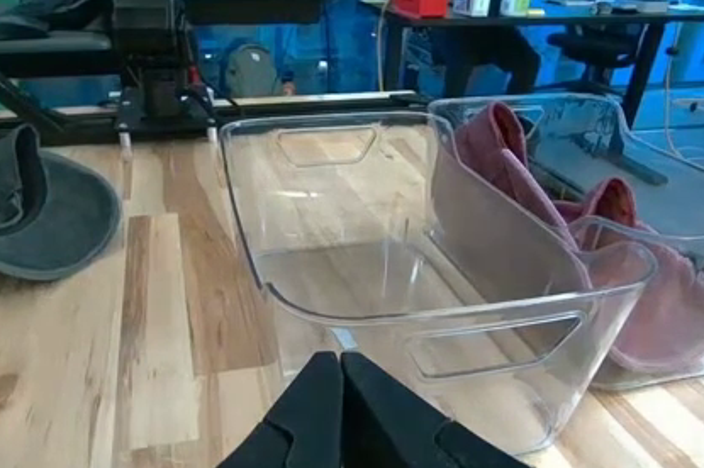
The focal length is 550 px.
Is the part of the pink cloth at <674, 328> lost if only the right half of the frame is kept? Answer in JSON.
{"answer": "no"}
With x growing to the right, is centre_x minus the dark hat's x less than zero? Answer in JSON.
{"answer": "no"}
